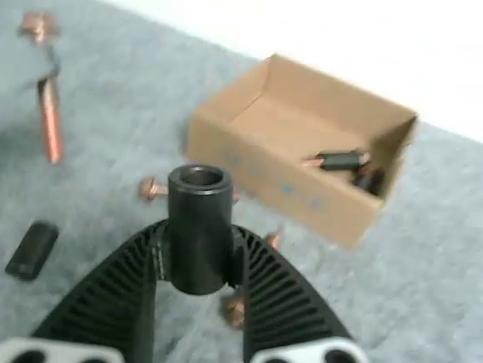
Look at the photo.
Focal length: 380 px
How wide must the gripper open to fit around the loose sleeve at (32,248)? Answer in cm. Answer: About 1.8 cm.
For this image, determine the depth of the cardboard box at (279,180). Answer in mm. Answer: About 276 mm.
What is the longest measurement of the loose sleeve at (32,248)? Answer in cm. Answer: About 3.7 cm.
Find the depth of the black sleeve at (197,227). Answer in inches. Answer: About 4.2 in.
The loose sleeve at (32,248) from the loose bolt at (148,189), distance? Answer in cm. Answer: About 8.4 cm.
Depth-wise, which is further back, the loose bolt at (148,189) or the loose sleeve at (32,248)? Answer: The loose bolt.
